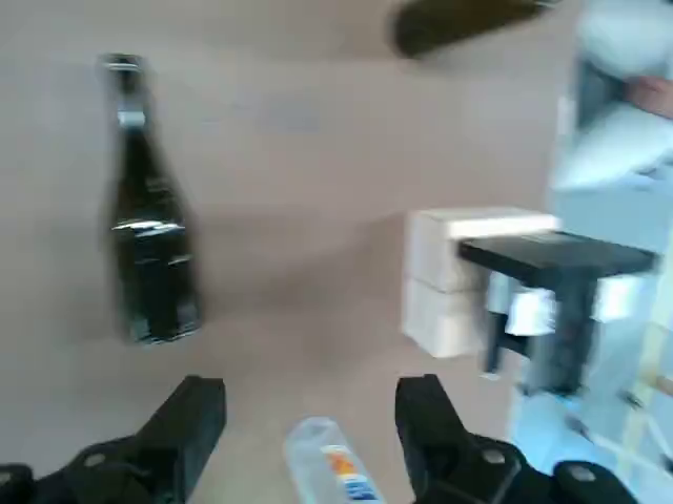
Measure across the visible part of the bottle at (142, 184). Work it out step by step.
Real span ~ 29.3 cm
Opposite edges: (124, 55), (164, 341)
Apparent span = sqrt((164 - 124)**2 + (341 - 55)**2) = 289 px
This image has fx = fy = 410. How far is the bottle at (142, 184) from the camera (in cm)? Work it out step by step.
Depth = focal length * real span / apparent span = 410 * 29.3 / 289 = 41.6 cm
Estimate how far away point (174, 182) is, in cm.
48.0
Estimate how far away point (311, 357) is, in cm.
61.4
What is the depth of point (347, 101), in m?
0.540
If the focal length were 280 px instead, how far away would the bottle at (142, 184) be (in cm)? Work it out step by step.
Depth = focal length * real span / apparent span = 280 * 29.3 / 289 = 28.4 cm
